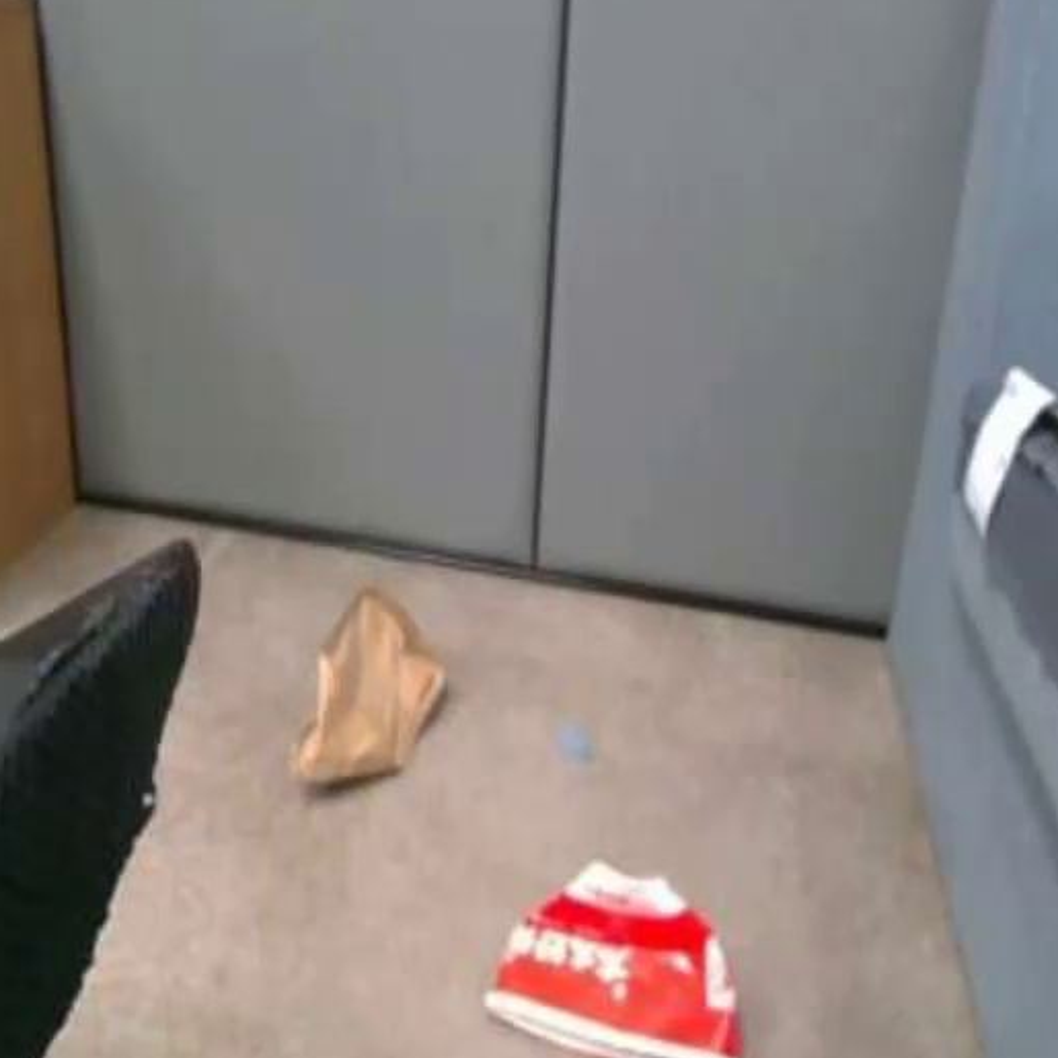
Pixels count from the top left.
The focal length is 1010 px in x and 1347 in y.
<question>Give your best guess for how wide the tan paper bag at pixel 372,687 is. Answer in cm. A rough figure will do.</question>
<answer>11 cm wide.</answer>
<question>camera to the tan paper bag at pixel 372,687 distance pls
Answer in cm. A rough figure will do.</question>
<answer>95 cm or so.</answer>
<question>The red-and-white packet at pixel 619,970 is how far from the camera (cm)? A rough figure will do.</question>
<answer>Estimated at 70 cm.</answer>
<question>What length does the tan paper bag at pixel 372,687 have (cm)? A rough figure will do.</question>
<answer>19 cm, roughly.</answer>
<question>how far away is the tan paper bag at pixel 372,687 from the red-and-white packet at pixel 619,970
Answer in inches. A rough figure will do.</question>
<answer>Looks like 14 in.</answer>
